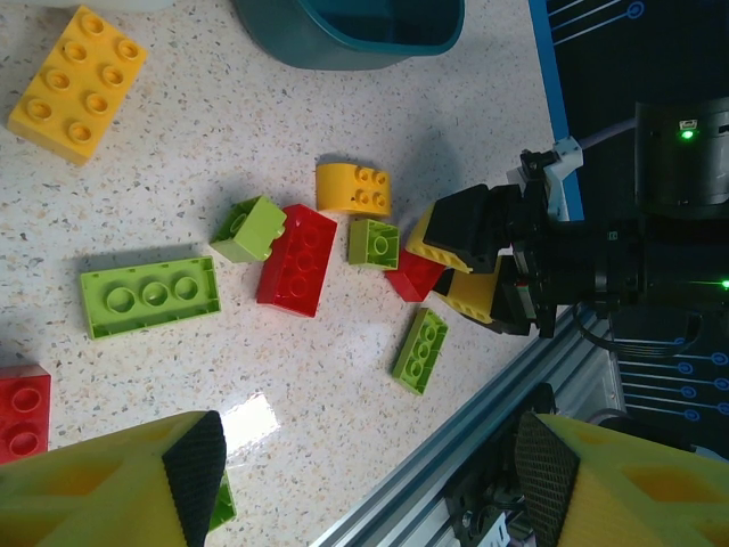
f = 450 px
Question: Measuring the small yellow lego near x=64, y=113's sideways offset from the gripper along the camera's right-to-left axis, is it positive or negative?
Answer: positive

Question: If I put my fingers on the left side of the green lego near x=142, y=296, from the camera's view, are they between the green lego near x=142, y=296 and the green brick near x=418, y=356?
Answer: no

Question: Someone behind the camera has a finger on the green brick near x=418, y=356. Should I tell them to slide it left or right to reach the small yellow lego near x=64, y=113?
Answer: left

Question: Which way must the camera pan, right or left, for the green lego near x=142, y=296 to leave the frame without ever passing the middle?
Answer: right

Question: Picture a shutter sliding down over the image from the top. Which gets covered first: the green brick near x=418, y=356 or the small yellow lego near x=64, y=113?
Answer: the small yellow lego

